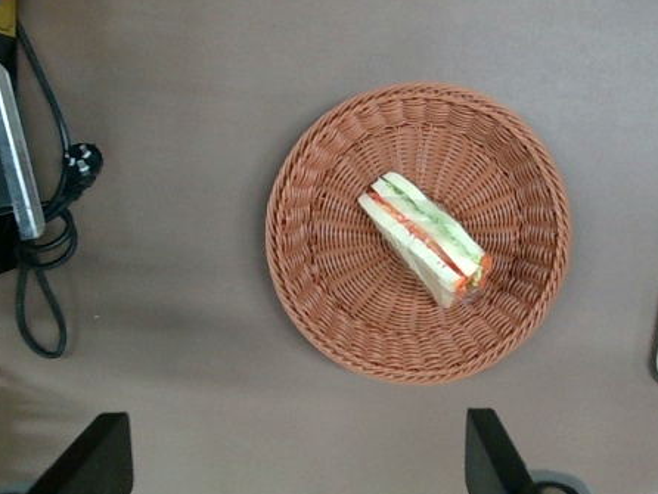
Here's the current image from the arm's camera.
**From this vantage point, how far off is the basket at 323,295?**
Roughly 23.5 inches

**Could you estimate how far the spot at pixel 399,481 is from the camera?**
Roughly 25.9 inches

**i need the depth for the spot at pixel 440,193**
Roughly 22.8 inches

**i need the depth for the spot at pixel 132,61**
Roughly 22.9 inches

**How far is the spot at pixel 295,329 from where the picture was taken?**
Roughly 24.7 inches

